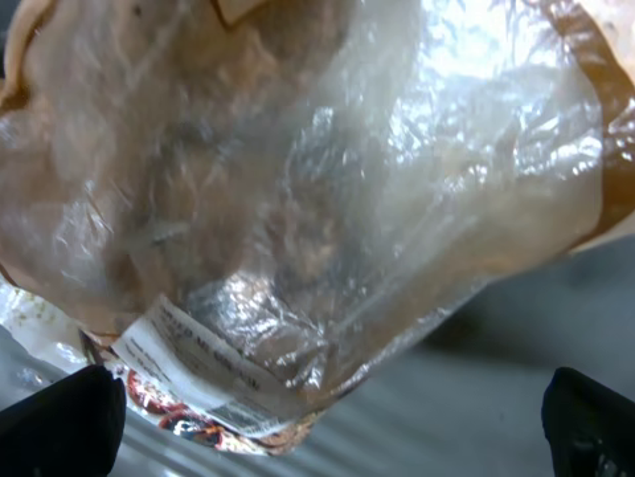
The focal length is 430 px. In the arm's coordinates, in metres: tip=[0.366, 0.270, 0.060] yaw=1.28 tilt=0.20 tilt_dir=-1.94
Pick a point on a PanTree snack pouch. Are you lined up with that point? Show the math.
PanTree snack pouch: pixel (274, 170)
Spot straight below the gripper: (319, 374)
Gap right in the image ~ -0.012 m
Gap up in the image ~ 0.046 m
Image right, in the arm's axes = (cos(yaw), sin(yaw)) = (cos(1.28), sin(1.28)) = (0.287, 0.958)
Image up, in the arm's axes = (-sin(yaw), cos(yaw)) = (-0.958, 0.287)
Move = gap right * image right + gap up * image up = -0.012 * (0.287, 0.958) + 0.046 * (-0.958, 0.287) = (-0.048, 0.002) m
New position = tip + move = (0.366, 0.270) + (-0.048, 0.002) = (0.318, 0.272) m
Distance to move = sqrt((-0.048)**2 + 0.002**2) = 0.048 m
Lined up (within 0.02 m)? 0.048 >= 0.02, so no
